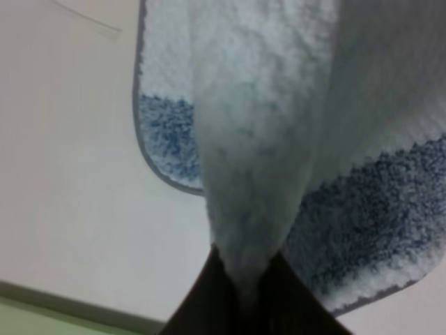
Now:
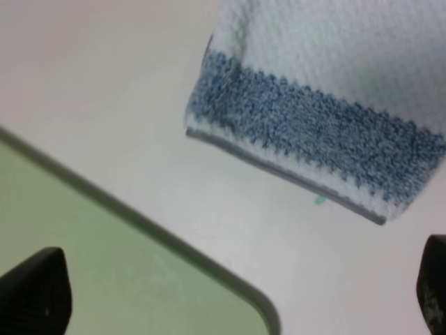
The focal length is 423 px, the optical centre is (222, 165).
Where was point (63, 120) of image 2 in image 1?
[14, 237]
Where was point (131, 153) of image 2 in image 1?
[100, 247]
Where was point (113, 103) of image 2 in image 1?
[56, 201]
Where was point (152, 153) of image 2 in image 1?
[124, 240]
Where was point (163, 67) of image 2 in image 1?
[90, 141]
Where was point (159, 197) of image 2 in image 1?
[152, 284]
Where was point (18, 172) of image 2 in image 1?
out of view
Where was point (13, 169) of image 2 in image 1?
out of view
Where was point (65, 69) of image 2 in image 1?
out of view
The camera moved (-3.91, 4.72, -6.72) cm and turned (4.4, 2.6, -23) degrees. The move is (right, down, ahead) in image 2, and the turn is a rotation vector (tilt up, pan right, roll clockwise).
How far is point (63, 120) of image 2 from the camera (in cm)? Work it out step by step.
Same point in image 1: (14, 237)
Lens distortion: small
Without the rotation = (14, 237) rotated by (-4.4, -2.6, 23) degrees = (-30, 178)
Parallax in x = -30 - 63 = -93 px
Pixels from centre = -30 - 222 = -252 px
Depth = (focal length * move right - pixels from centre * move ahead) / parallax = (423 * (-3.91) - (-252) * (-6.72)) / (-93) = (-1653.93 - 1693.44) / (-93) = -3347.37 / (-93) = 36.0 cm
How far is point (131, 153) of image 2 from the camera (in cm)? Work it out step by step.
Same point in image 1: (100, 247)
Lens distortion: small
Without the rotation = (100, 247) rotated by (-4.4, -2.6, 23) degrees = (48, 222)
Parallax in x = 48 - 131 = -83 px
Pixels from centre = 48 - 222 = -174 px
Depth = (focal length * move right - pixels from centre * move ahead) / parallax = (423 * (-3.91) - (-174) * (-6.72)) / (-83) = (-1653.93 - 1169.28) / (-83) = -2823.21 / (-83) = 34.0 cm
